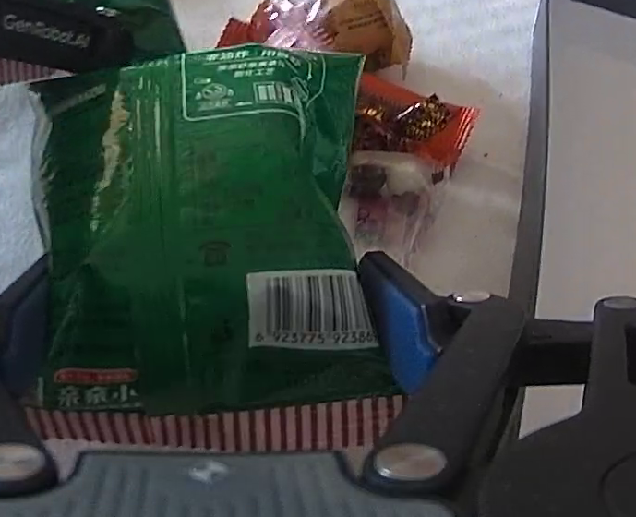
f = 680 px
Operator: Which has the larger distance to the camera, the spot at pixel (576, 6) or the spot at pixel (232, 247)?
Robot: the spot at pixel (576, 6)
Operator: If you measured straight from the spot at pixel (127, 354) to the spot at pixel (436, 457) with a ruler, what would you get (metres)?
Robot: 0.071 metres
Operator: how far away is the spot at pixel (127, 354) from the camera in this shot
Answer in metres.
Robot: 0.119 metres
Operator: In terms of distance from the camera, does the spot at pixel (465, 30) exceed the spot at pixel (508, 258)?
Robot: yes
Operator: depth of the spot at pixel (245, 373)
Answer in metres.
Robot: 0.120 metres
